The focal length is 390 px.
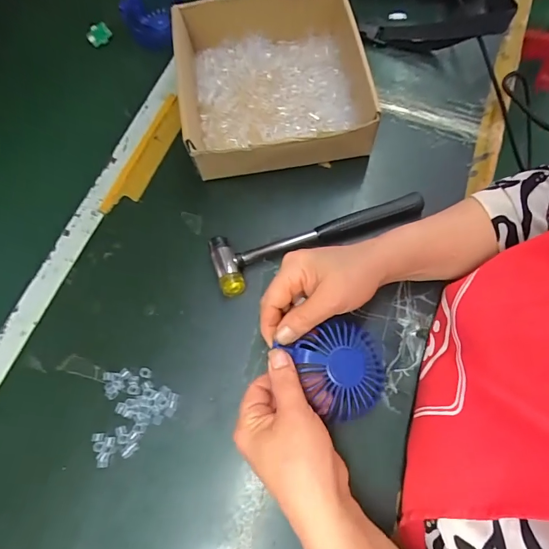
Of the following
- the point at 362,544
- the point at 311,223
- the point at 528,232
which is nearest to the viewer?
the point at 362,544

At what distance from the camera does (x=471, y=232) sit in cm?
34.5

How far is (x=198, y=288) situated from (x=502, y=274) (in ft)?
0.943

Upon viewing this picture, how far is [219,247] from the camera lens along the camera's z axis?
0.403 meters

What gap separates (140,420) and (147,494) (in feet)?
0.204

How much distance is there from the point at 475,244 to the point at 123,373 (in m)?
0.354

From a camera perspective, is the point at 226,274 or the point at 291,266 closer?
the point at 291,266

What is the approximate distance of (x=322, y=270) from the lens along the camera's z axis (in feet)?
1.061

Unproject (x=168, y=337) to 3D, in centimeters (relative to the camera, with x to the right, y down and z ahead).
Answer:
(-10.4, 6.3, 39.5)

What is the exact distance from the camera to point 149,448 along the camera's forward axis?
36.0 cm

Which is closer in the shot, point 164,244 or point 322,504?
point 322,504

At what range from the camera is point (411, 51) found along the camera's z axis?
502 mm

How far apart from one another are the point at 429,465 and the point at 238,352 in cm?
19.9

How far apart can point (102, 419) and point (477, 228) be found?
1.274 feet

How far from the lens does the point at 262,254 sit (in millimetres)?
408

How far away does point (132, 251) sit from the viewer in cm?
43.0

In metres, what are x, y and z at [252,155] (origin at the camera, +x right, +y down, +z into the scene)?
(-0.021, -0.122, 0.408)

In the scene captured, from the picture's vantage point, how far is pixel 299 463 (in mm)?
268

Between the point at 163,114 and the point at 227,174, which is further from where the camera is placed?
the point at 163,114

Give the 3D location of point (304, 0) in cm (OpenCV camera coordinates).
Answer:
(3.7, -32.7, 46.8)

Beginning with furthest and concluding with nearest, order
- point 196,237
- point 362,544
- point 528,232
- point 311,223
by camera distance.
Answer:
1. point 311,223
2. point 196,237
3. point 528,232
4. point 362,544

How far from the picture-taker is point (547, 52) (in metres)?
1.154

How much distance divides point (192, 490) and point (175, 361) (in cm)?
11.6
